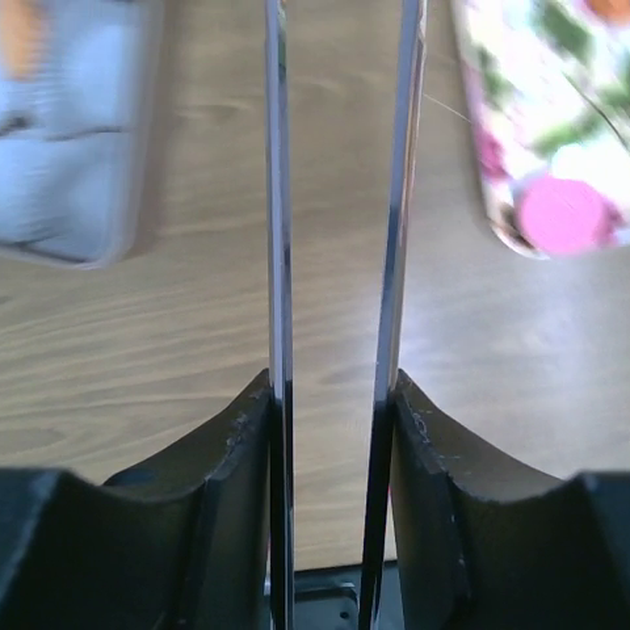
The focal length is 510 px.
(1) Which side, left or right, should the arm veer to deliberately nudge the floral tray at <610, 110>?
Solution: Right
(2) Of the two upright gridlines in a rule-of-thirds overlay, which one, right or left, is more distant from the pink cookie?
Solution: Left
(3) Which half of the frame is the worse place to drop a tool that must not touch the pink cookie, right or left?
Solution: Right
